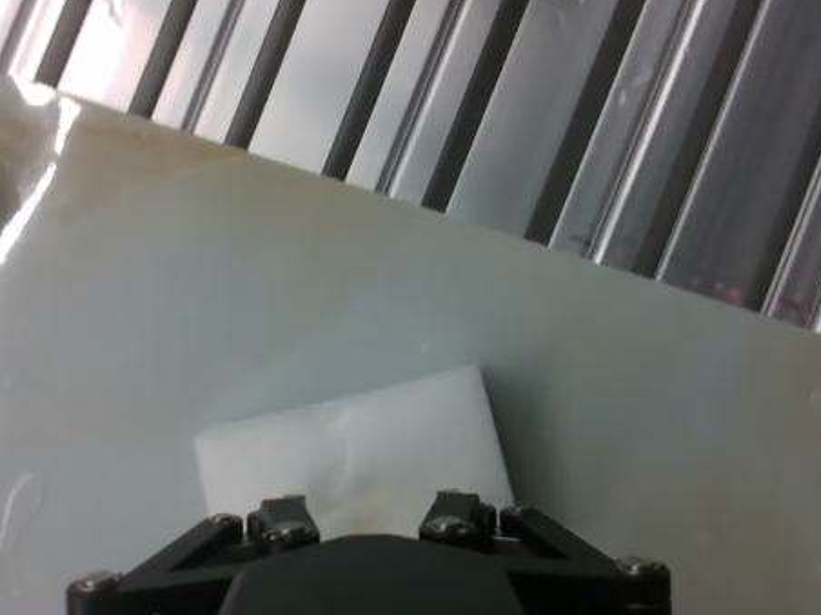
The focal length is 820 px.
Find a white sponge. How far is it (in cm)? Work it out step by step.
Position in the image: (396, 443)
Endpoints: (208, 507), (497, 438)
Size in pixels = √((497 - 208)² + (507 - 438)²) = 297 px
Real size ≈ 10.1 cm
Depth = focal length · real size / size in pixels = 820 · 10.1 / 297 = 27.9 cm
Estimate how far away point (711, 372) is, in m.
0.29
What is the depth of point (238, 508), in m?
0.28
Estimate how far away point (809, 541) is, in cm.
28.7
